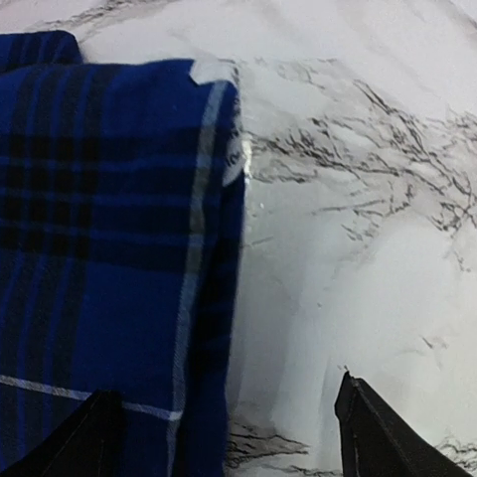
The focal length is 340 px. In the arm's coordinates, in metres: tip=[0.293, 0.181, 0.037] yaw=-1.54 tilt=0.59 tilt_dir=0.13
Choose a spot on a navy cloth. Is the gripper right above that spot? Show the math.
Navy cloth: at (74, 214)
Spot straight below the gripper: (223, 397)
Offset right in the picture: about -0.044 m
Offset up in the picture: about 0.059 m
Picture right, in the arm's axes = (cos(yaw), sin(yaw)) = (cos(-1.54), sin(-1.54)) = (0.031, -1.000)
Picture up, in the arm's axes = (-sin(yaw), cos(yaw)) = (1.000, 0.031)
Move = offset right * picture right + offset up * picture up = -0.044 * (0.031, -1.000) + 0.059 * (1.000, 0.031) = (0.058, 0.046) m
New position = tip + move = (0.293, 0.181) + (0.058, 0.046) = (0.351, 0.227) m
Length of the move = sqrt(0.058^2 + 0.046^2) = 0.074 m
Lined up (within 0.02 m)? 0.074 >= 0.02, so no
